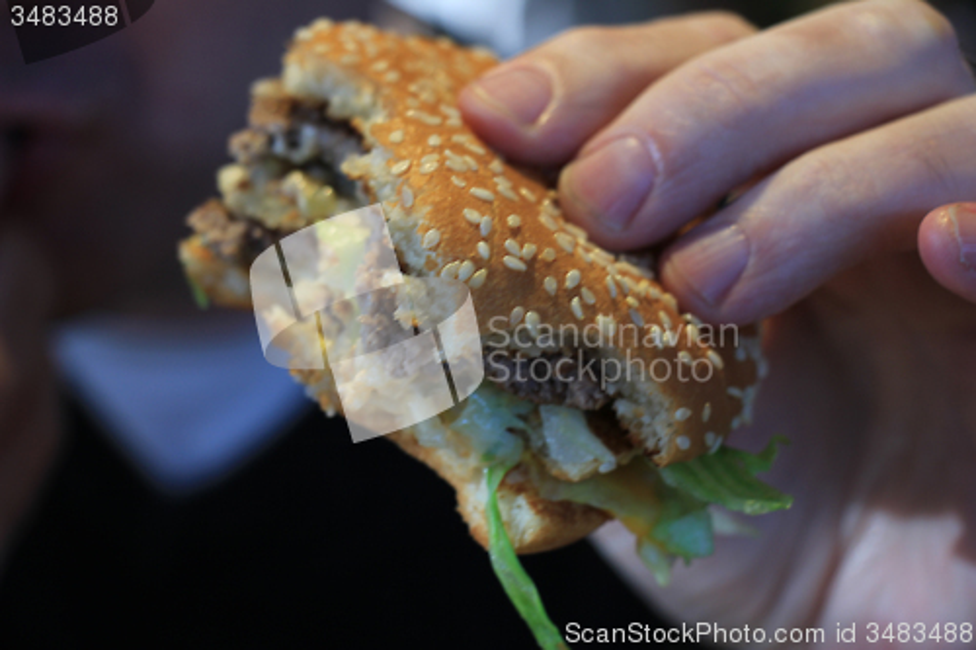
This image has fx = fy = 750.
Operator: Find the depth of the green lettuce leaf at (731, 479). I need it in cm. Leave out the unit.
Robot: 13.1
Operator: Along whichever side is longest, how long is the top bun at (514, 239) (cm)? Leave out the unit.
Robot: 8.9
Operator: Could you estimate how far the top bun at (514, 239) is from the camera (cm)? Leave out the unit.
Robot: 10.9
